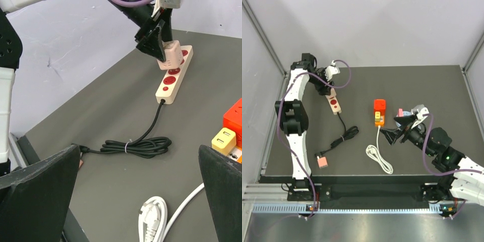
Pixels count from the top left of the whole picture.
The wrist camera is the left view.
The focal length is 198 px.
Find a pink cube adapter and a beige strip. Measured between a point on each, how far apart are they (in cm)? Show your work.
Pink cube adapter: at (172, 53), depth ≈ 51.3 cm
Beige strip: at (172, 83), depth ≈ 55.1 cm
Difference across the image ≈ 7.2 cm
Depth difference = 55.1 − 51.3 = 3.8 cm
Total distance = √(difference across the image² + depth difference²) = √(7.2² + 3.8²) = 8.1 cm
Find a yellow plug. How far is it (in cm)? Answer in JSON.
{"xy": [224, 140], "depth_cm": 33.4}
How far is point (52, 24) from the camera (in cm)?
65.3
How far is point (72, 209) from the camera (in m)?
0.425
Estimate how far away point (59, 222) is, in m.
0.112
